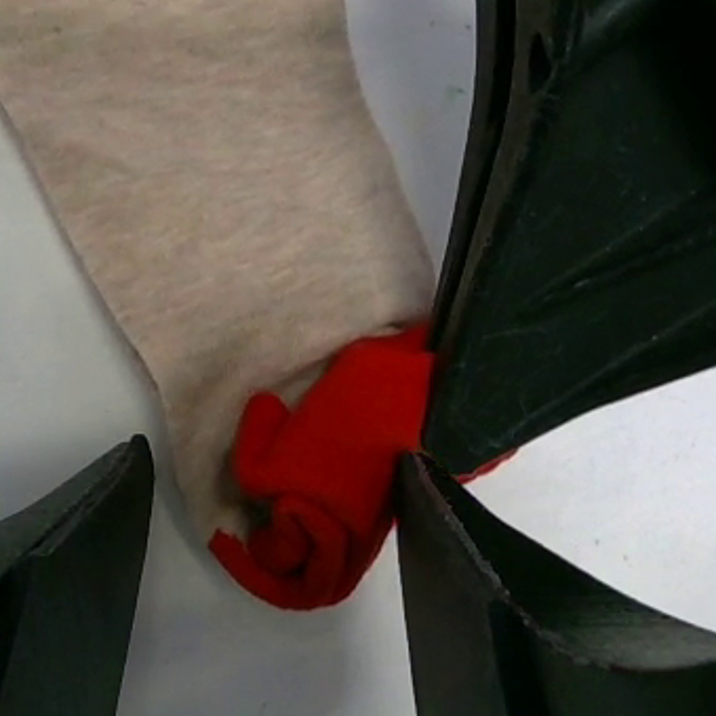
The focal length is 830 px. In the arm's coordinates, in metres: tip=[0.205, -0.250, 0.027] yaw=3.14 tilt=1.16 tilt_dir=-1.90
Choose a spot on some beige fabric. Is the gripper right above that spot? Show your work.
Beige fabric: at (150, 13)
Spot straight below the gripper: (271, 465)
Gap right in the image ≈ -0.021 m
Gap up in the image ≈ 0.090 m
Image right, in the arm's axes = (cos(yaw), sin(yaw)) = (cos(3.14), sin(3.14)) = (-1.000, 0.002)
Image up, in the arm's axes = (-sin(yaw), cos(yaw)) = (-0.002, -1.000)
Move = gap right × image right + gap up × image up = -0.021 × (-1.000, 0.002) + 0.090 × (-0.002, -1.000) = (0.021, -0.090) m
New position = tip + move = (0.205, -0.250) + (0.021, -0.090) = (0.226, -0.340) m
Distance to move = √(0.021² + (-0.090)²) = 0.092 m
Lined up (within 0.02 m)? 0.092 ≥ 0.02, so no
